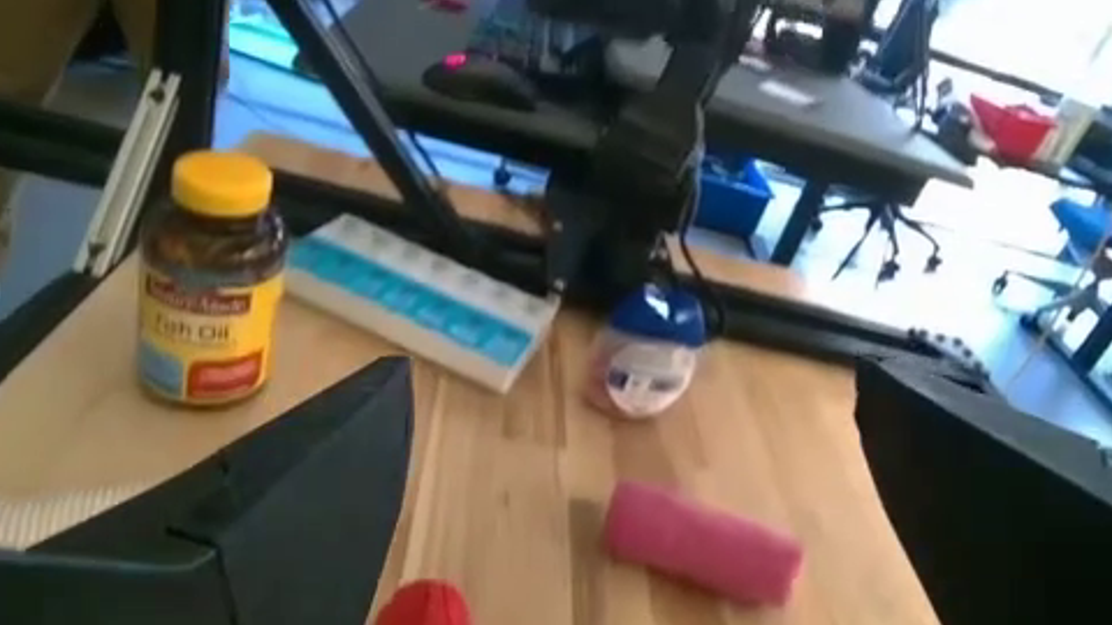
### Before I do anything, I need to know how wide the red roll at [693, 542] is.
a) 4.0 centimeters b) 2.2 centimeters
a

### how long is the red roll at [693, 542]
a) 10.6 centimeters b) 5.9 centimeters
a

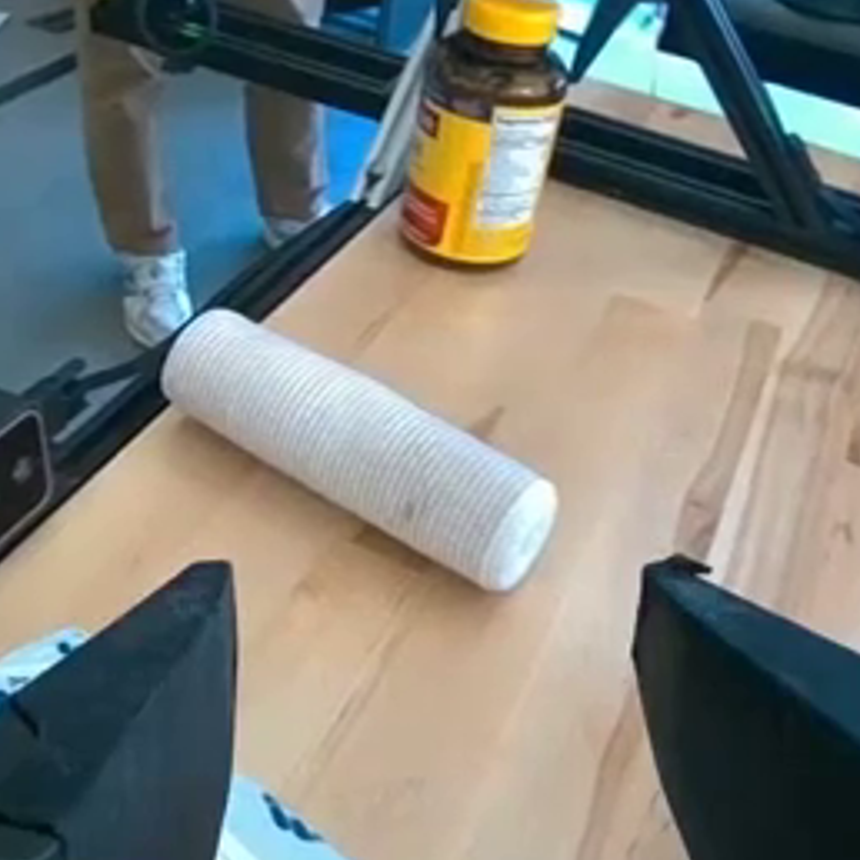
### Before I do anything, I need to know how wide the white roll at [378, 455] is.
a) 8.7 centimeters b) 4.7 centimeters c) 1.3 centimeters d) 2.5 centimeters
b

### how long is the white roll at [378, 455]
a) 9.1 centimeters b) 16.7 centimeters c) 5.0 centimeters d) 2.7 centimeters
b

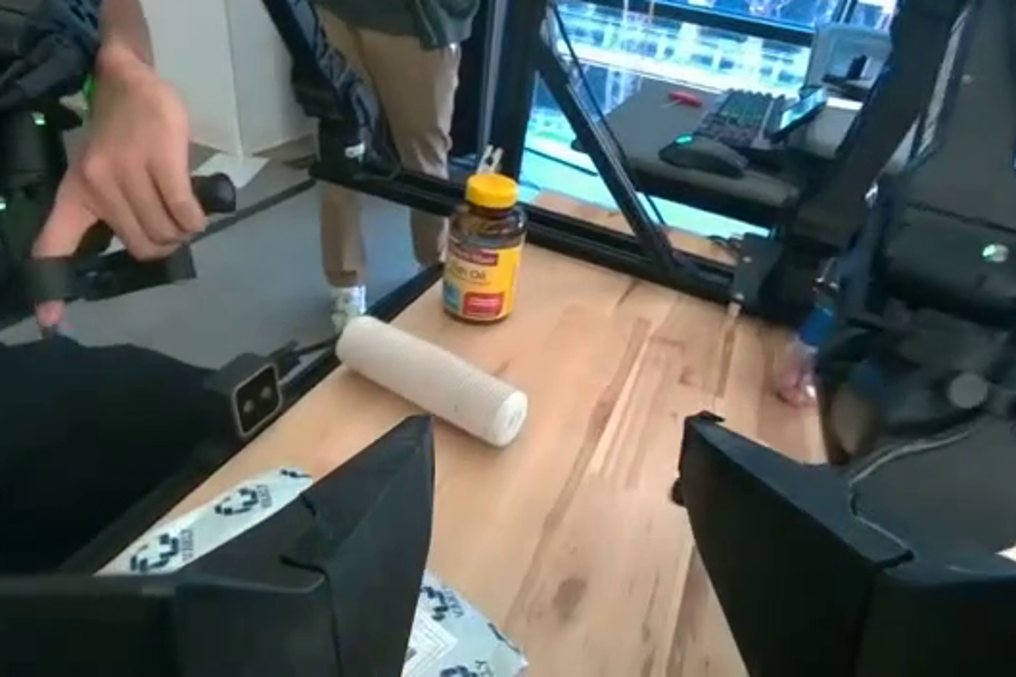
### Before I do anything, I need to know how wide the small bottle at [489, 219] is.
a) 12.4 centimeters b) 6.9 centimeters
b

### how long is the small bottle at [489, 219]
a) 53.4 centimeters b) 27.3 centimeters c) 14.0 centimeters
c

